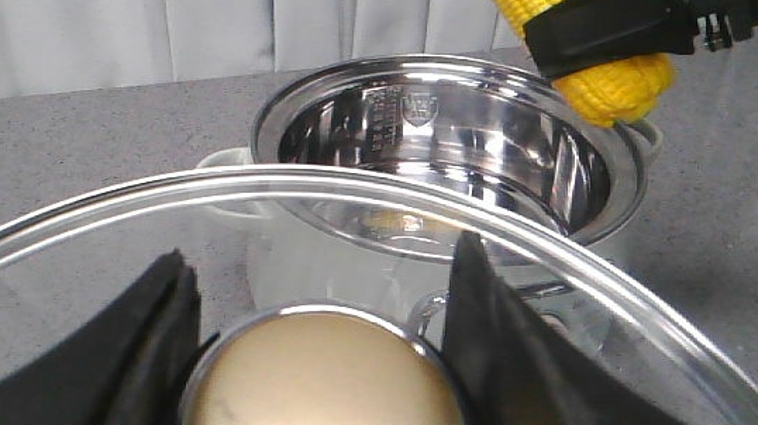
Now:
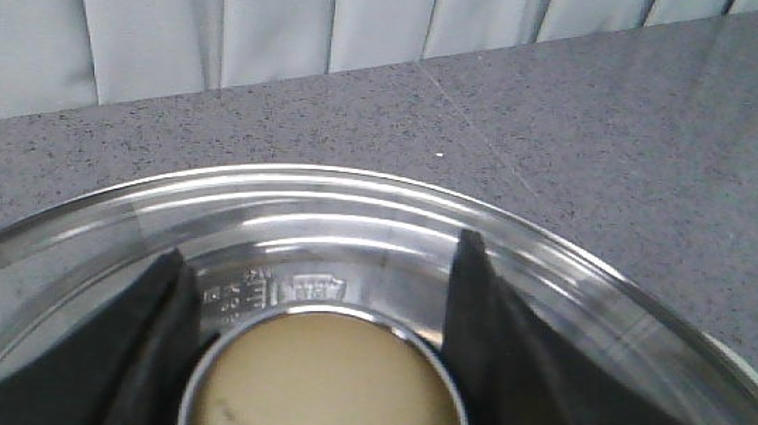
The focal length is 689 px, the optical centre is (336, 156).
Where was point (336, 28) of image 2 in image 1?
[429, 23]
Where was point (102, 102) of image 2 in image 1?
[276, 70]
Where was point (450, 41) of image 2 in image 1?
[511, 36]
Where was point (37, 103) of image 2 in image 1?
[239, 67]
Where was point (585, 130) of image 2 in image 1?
hidden
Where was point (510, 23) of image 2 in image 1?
hidden
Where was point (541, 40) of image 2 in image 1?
hidden
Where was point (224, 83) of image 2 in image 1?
[353, 59]
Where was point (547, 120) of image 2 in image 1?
hidden
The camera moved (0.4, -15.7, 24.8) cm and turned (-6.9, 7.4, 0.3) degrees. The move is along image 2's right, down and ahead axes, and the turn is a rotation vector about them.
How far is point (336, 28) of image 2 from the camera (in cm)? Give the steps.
Match in image 1: (429, 23)
Lens distortion: small
With the camera's turn undone = (429, 23) rotated by (6.9, -7.4, -0.3) degrees = (340, -64)
Parallax in y = -64 - 28 = -92 px
Pixels from centre = -64 - 156 = -220 px
Depth = (focal length * move down - pixels from centre * move ahead) / parallax = (689 * (-15.7) - (-220) * 24.8) / (-92) = (-10817.3 - (-5456)) / (-92) = -5361.3 / (-92) = 58.3 cm
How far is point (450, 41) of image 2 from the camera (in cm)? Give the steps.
Match in image 1: (511, 36)
Lens distortion: small
With the camera's turn undone = (511, 36) rotated by (6.9, -7.4, -0.3) degrees = (421, -49)
Parallax in y = -49 - 41 = -90 px
Pixels from centre = -49 - 156 = -205 px
Depth = (focal length * move down - pixels from centre * move ahead) / parallax = (689 * (-15.7) - (-205) * 24.8) / (-90) = (-10817.3 - (-5084)) / (-90) = -5733.3 / (-90) = 63.7 cm
